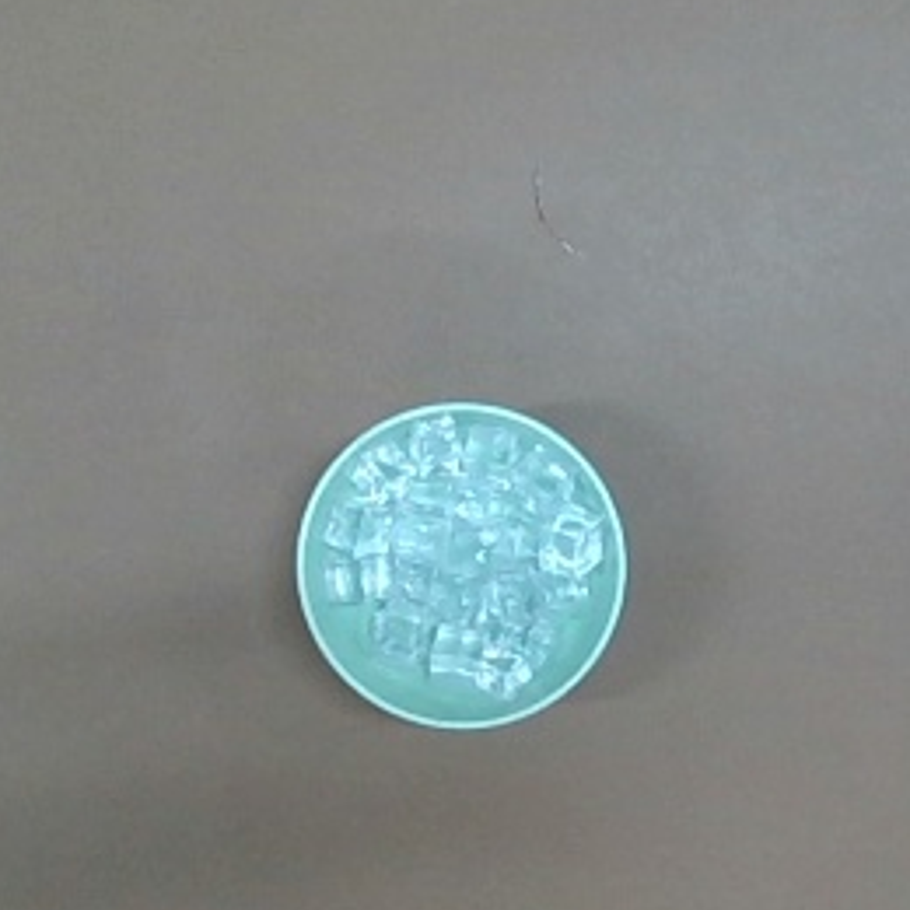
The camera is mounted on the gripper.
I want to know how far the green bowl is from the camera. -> 22.3 inches
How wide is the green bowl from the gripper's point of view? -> 5.4 inches
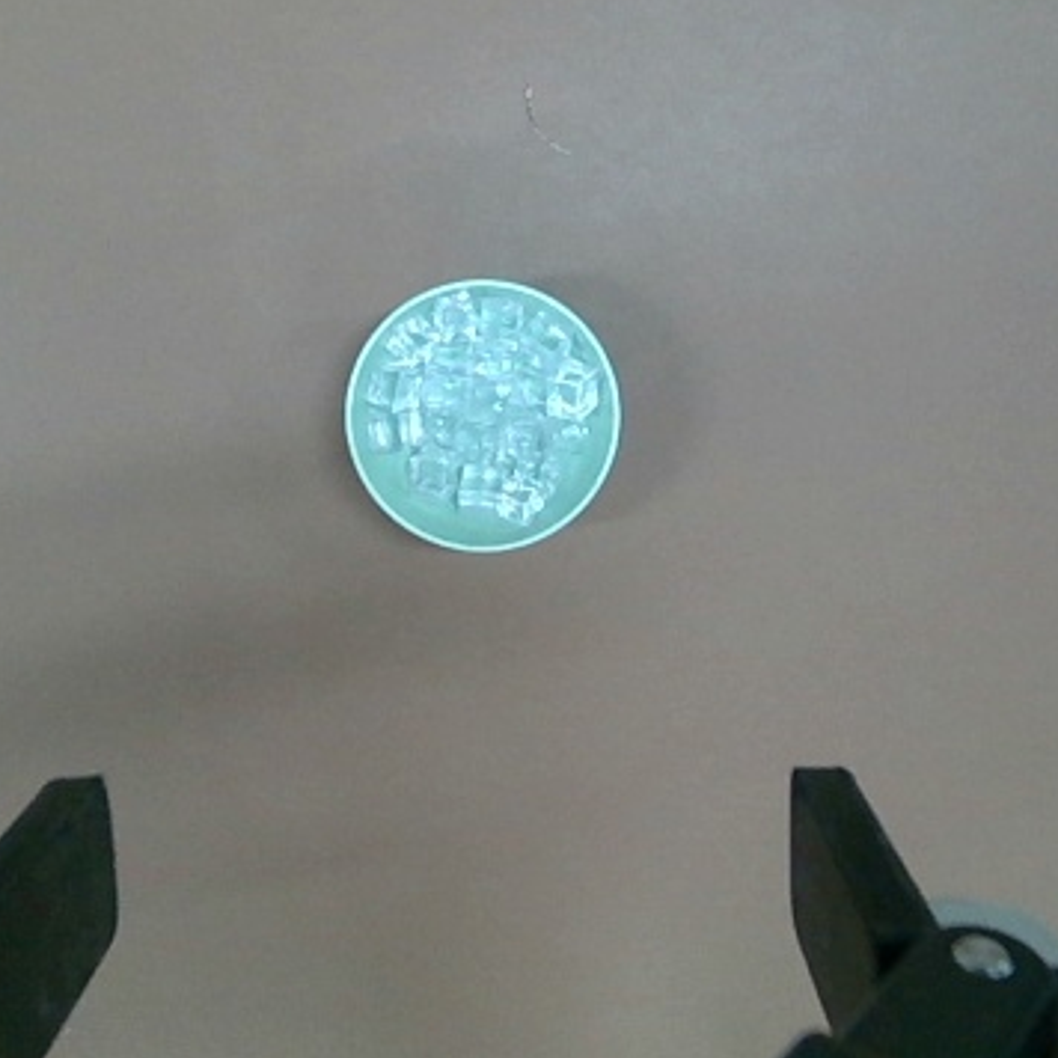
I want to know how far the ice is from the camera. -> 23.0 inches
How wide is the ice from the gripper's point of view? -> 4.4 inches
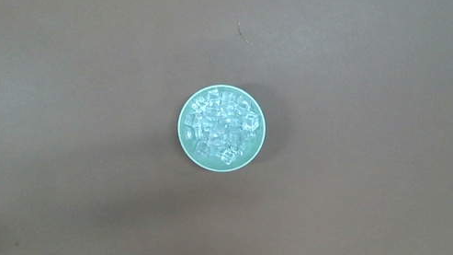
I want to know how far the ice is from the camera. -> 22.3 inches
